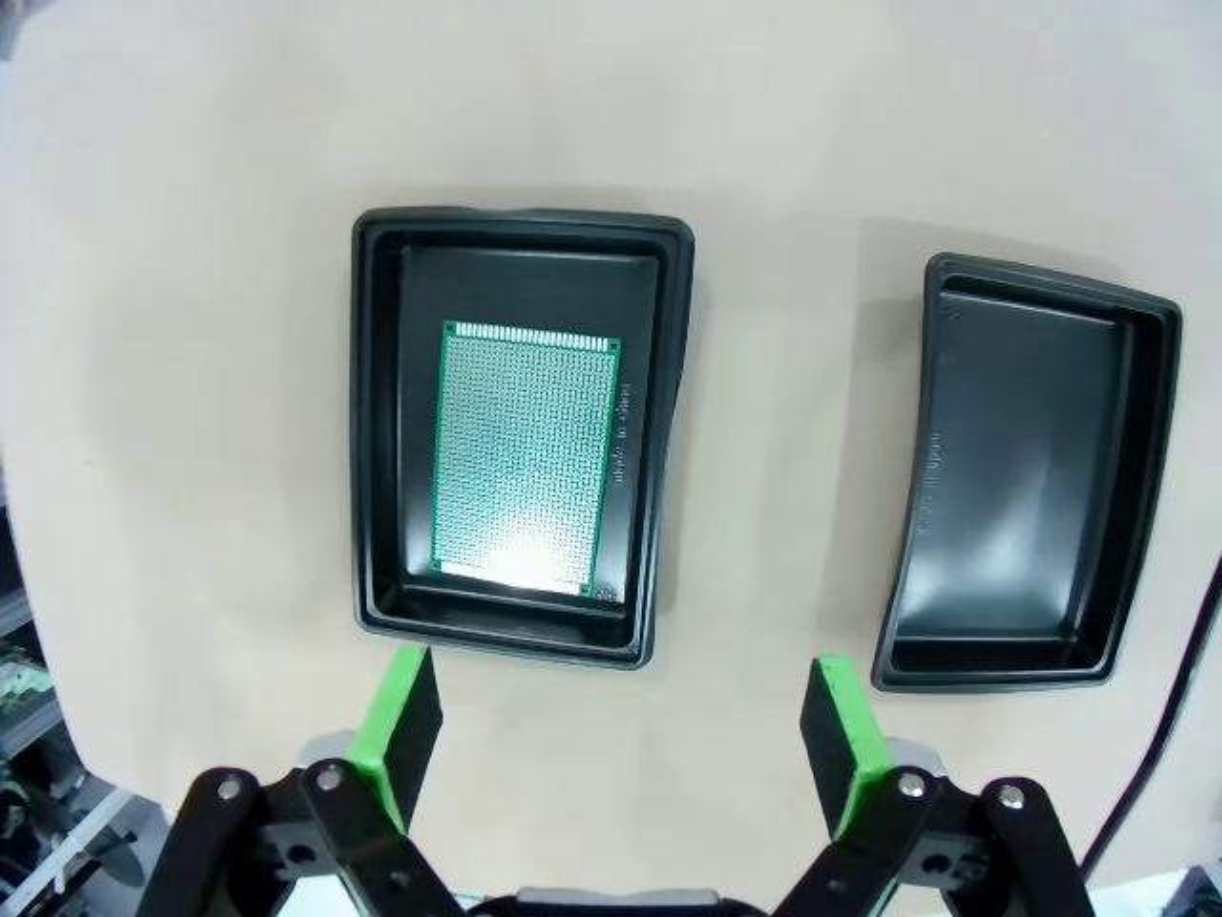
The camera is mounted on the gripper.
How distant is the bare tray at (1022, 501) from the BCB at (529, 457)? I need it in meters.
The distance is about 0.234 m.
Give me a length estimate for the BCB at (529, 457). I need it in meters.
Maybe 0.120 m.
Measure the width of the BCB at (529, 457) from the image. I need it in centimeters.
I'd say 7.9 cm.
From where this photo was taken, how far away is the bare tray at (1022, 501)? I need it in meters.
0.285 m, roughly.
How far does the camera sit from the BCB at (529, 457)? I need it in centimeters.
About 30.5 cm from the camera.
